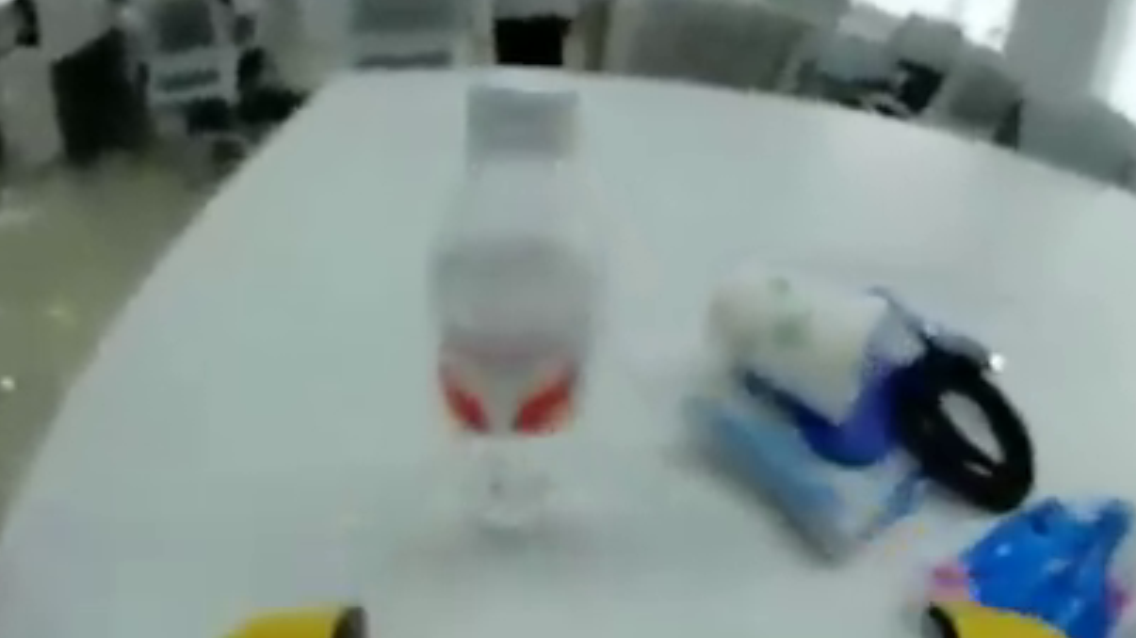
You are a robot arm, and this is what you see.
Q: Would the bottle make it through a 10 cm-wide passage? Yes or no?
A: Yes
